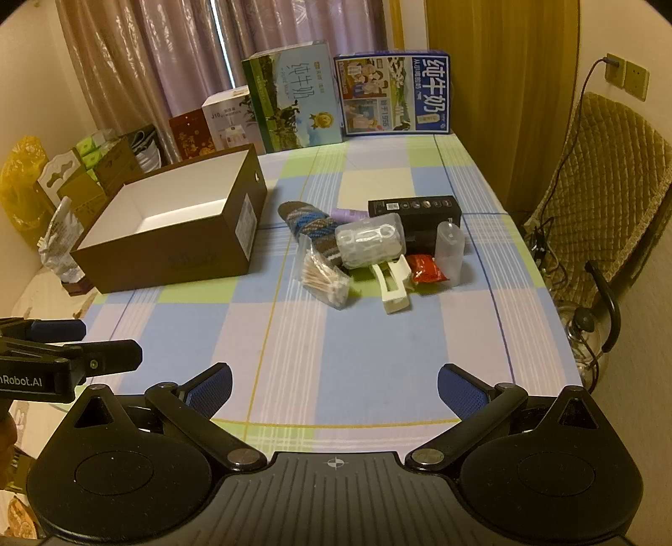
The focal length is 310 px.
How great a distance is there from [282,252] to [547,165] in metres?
0.978

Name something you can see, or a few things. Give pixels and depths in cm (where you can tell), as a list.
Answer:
- brown cardboard box [177, 256]: 44.6 cm
- patterned folded umbrella [311, 227]: 46.3 cm
- black box [414, 208]: 40.6 cm
- cream clip [393, 286]: 39.3 cm
- padded chair [605, 202]
- clear plastic container [370, 242]

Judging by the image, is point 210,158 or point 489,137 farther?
point 489,137

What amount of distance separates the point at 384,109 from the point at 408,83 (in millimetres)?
97

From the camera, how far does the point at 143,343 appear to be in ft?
1.354

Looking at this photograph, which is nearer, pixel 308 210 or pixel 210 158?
pixel 308 210

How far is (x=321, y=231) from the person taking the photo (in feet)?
1.523

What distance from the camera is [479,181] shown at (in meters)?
0.568

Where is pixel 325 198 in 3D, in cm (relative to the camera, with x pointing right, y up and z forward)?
(-1.9, 17.9, 59.0)

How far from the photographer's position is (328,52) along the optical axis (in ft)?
1.841

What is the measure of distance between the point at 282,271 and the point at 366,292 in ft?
0.447

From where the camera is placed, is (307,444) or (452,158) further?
(452,158)

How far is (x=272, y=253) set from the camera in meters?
0.508

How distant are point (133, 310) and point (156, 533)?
54.0 cm

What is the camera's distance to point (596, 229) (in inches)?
24.64

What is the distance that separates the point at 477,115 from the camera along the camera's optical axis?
0.762 meters

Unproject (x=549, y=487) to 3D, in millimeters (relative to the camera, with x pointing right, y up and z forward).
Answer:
(40, -37, 40)

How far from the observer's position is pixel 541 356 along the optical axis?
314 mm
